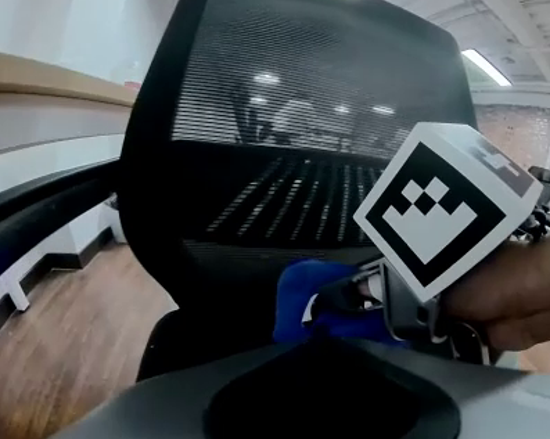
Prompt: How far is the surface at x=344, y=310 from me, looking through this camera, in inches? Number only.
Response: 6.3

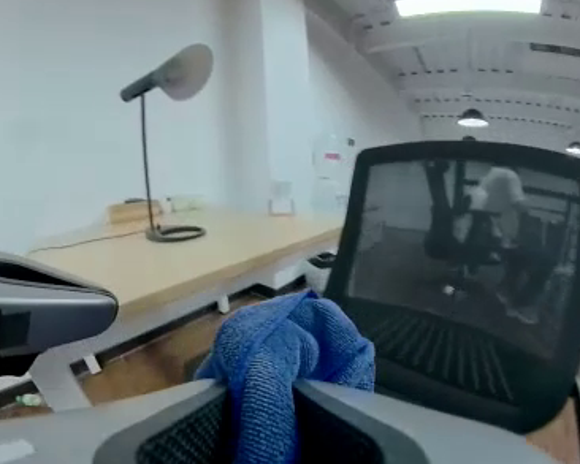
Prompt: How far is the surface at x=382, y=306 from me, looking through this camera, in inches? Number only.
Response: 17.2

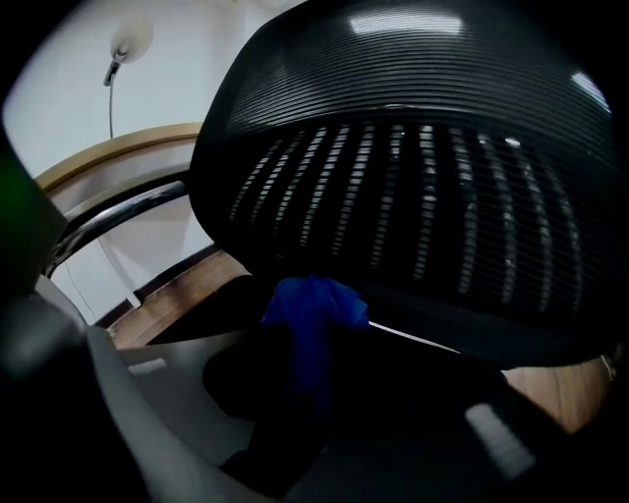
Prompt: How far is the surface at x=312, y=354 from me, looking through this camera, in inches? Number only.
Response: 3.3

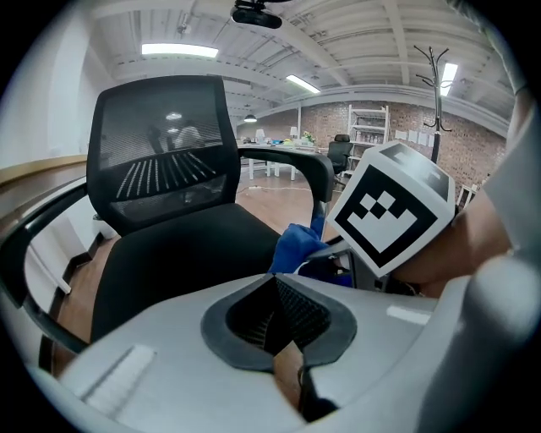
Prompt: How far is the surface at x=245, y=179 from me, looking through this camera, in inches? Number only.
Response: 104.6

